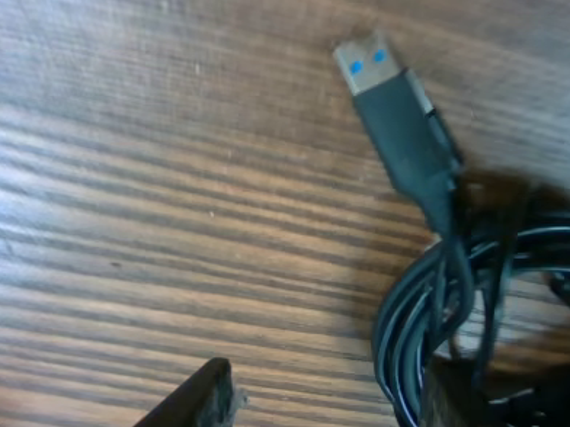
Operator: can u tell if the small connector seen at x=397, y=114 is left or right of gripper
Robot: Right.
Operator: What's the remaining forward stroke to the small connector seen at x=397, y=114? (in millimeters)
Robot: 47 millimeters.
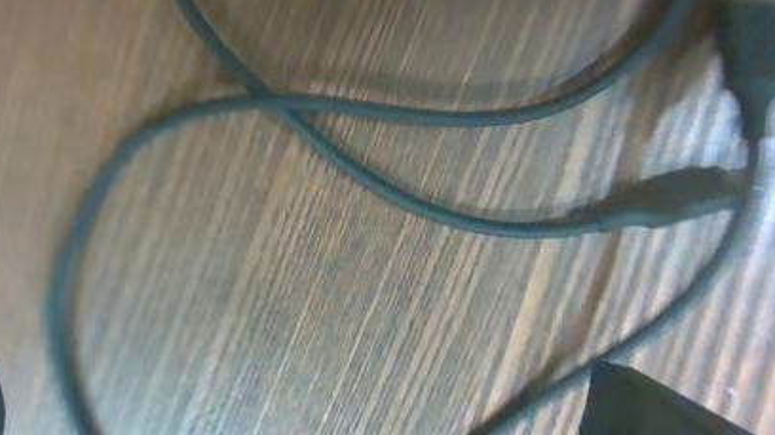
Operator: can u tell if the small connector seen at x=753, y=38 is left or right of gripper
Robot: Right.
Operator: What's the remaining forward stroke to the small connector seen at x=753, y=38? (in millimeters)
Robot: 85 millimeters.
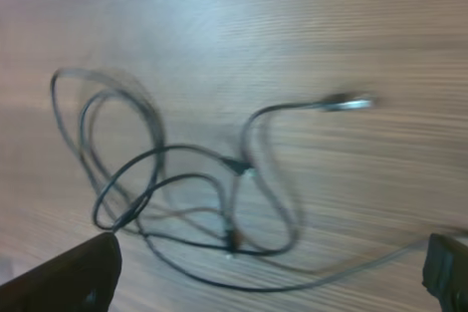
Operator: can u tell if the small connector seen at x=339, y=102 is left or right of gripper
Robot: Right.
Operator: What's the remaining forward stroke to the small connector seen at x=339, y=102? (in millimeters)
Robot: 134 millimeters.
